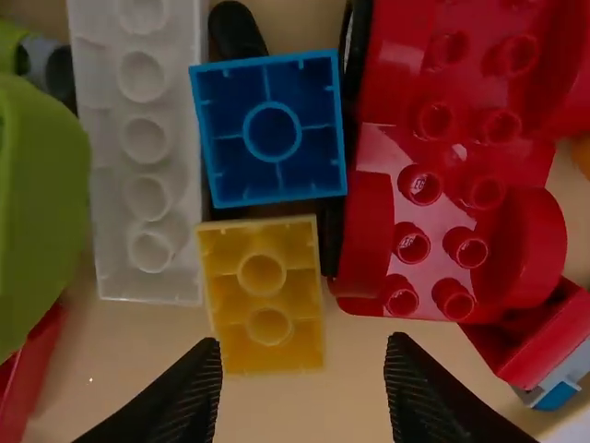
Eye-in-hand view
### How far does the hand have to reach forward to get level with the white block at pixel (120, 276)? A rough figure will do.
2 cm

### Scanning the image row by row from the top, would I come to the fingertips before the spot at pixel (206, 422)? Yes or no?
Yes

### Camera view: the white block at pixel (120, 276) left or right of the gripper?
Left

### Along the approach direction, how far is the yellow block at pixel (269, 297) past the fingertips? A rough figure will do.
1 cm

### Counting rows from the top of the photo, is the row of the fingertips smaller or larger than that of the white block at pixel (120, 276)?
Larger

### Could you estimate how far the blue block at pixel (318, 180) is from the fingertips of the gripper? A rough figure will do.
5 cm

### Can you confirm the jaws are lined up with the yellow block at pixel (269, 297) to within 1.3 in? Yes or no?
Yes

